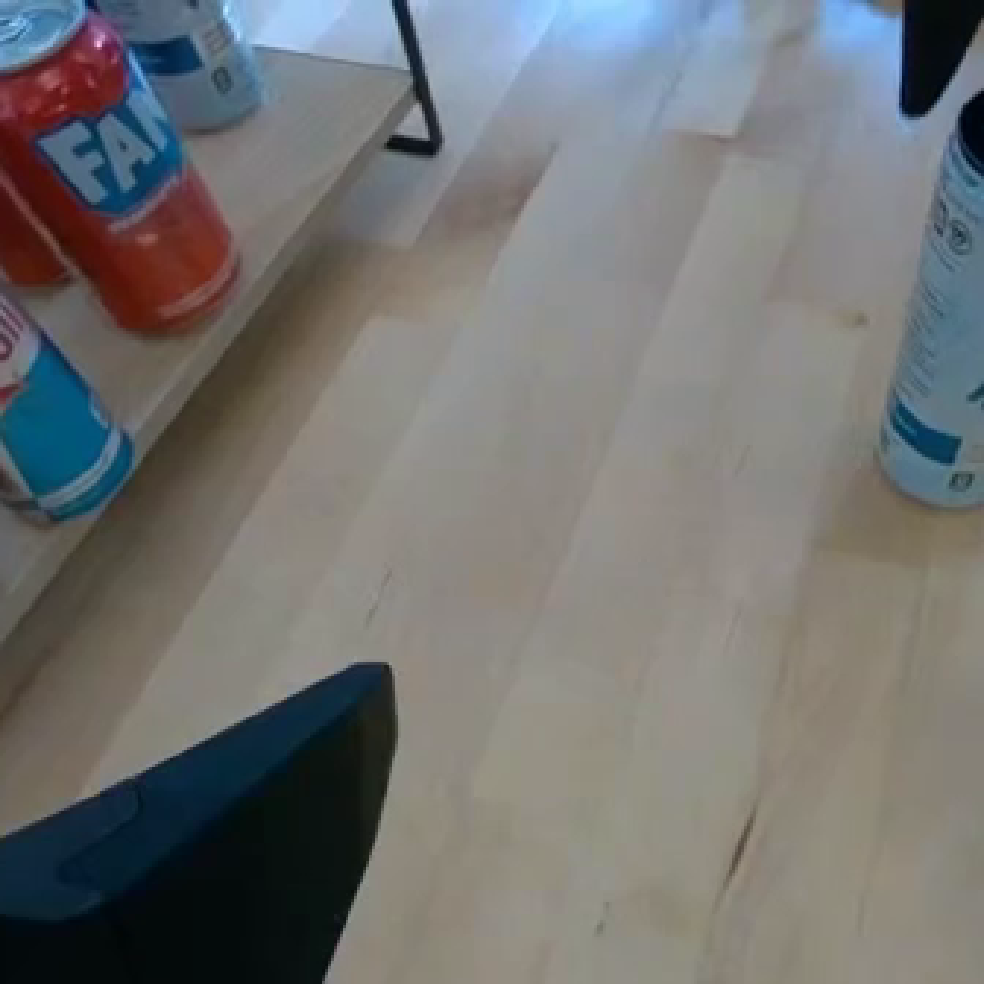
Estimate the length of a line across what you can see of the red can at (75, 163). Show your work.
Physical size: about 5.9 cm
Edge pixels: (30, 201), (156, 97)
Apparent size = sqrt((156 - 30)^2 + (201 - 97)^2) = 163 px
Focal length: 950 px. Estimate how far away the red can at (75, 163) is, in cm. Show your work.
Depth = focal length * physical size / apparent size = 950 * 5.9 / 163 = 34.4 cm
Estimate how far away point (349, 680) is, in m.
0.100
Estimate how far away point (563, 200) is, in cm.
50.3
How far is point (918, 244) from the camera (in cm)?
46.6
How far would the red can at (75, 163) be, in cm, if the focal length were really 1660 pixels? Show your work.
Depth = focal length * physical size / apparent size = 1660 * 5.9 / 163 = 60.1 cm
